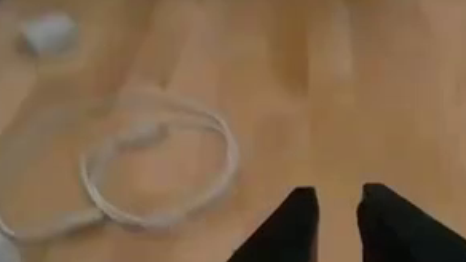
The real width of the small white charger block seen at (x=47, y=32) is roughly 0.05 meters.
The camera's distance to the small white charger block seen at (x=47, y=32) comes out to 0.51 meters.
